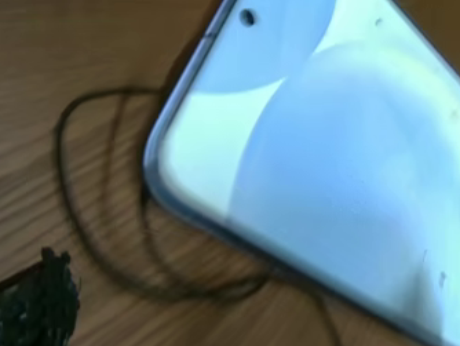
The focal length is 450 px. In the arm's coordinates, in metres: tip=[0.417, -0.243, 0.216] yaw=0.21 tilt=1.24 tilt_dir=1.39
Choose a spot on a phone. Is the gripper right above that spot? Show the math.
Phone: pixel (325, 137)
Going straight down, the gripper lands at: (286, 283)
Error right in the image ~ -0.010 m, ignoring height (the point only appears right of the landing spot because of the viewpoint)
Error up in the image ~ 0.024 m
Image right, in the arm's axes = (cos(yaw), sin(yaw)) = (cos(0.21), sin(0.21)) = (0.978, 0.208)
Image up, in the arm's axes = (-sin(yaw), cos(yaw)) = (-0.208, 0.978)
Move = error right * image right + error up * image up = -0.010 * (0.978, 0.208) + 0.024 * (-0.208, 0.978) = (-0.015, 0.021) m
Target = tip + move = (0.417, -0.243) + (-0.015, 0.021) = (0.402, -0.222) m
Distance to move = sqrt((-0.015)**2 + 0.021**2) = 0.026 m
Lined up (within 0.02 m)? 0.026 >= 0.02, so no
